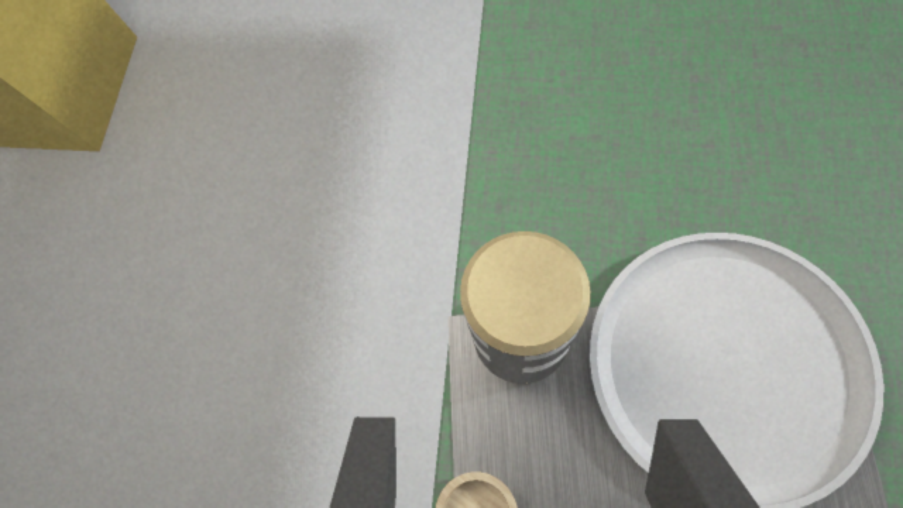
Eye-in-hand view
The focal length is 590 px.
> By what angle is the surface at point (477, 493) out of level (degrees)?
0
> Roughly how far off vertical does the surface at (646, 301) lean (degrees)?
90
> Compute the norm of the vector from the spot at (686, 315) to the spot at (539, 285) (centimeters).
15.9
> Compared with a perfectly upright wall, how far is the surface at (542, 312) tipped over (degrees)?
90
